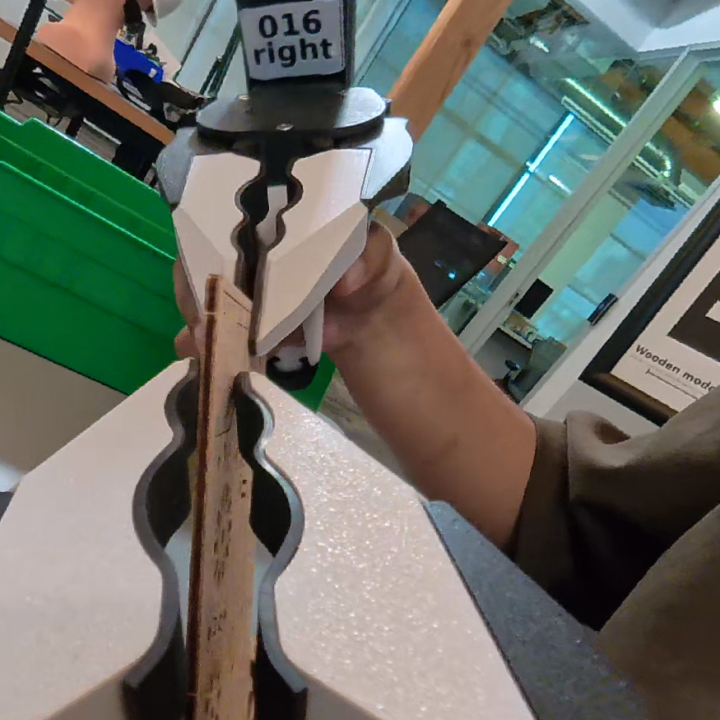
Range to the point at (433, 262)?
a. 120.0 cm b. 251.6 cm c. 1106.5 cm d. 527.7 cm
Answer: b
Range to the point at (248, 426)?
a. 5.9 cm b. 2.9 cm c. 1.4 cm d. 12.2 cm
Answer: d
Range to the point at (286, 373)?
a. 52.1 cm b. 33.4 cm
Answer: b
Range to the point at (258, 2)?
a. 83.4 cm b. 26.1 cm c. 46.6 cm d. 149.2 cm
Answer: b
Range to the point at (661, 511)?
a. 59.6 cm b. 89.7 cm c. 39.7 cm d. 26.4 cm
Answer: c
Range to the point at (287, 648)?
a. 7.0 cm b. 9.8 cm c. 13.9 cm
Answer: a
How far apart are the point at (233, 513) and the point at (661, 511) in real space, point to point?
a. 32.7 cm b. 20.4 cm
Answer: a
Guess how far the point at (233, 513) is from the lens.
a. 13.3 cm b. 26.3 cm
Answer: a
